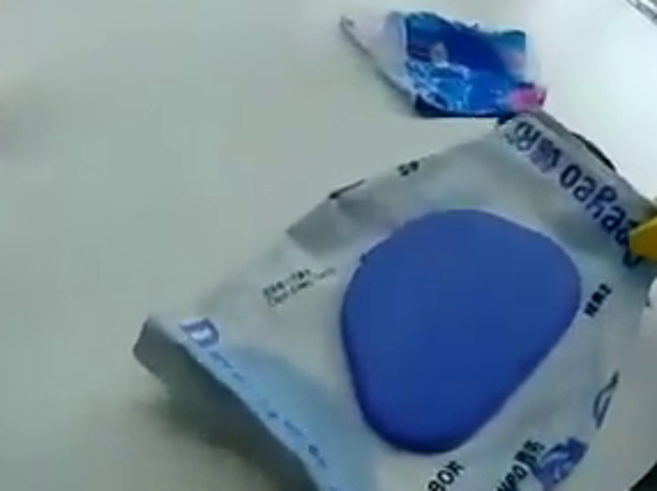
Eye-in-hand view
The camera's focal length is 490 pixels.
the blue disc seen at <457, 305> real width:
7.0 cm.
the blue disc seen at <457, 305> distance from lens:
16.5 cm.
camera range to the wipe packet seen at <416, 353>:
15.3 cm.
